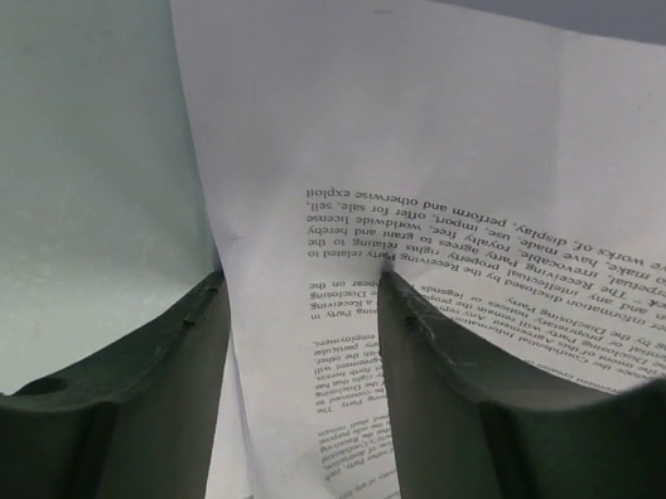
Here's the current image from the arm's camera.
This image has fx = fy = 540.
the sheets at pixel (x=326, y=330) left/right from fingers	0.3 inches right
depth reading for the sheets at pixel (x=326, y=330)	6.4 inches
